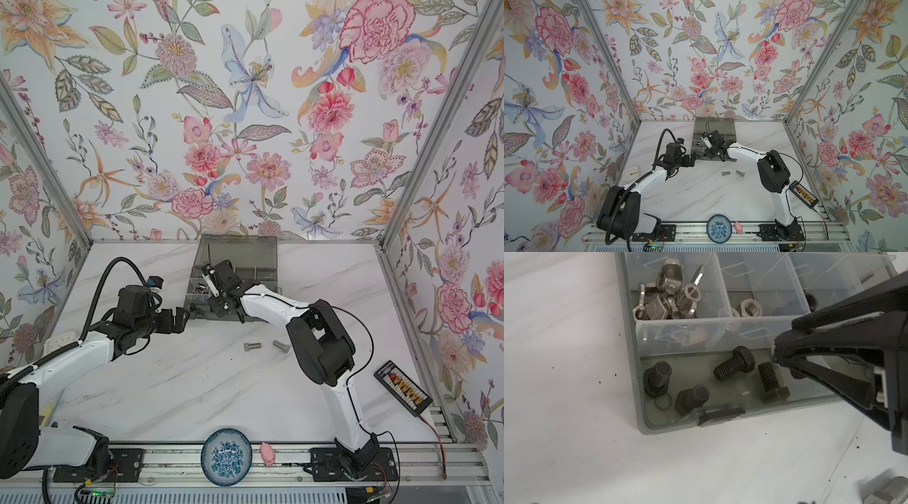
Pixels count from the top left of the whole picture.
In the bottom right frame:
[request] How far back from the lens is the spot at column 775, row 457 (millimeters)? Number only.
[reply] 239
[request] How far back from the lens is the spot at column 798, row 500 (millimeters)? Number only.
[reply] 234
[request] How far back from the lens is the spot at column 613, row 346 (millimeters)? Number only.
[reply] 211
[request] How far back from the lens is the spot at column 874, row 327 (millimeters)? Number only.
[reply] 136
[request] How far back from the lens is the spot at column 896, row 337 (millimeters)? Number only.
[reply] 124
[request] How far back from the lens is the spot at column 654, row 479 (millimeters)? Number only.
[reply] 193
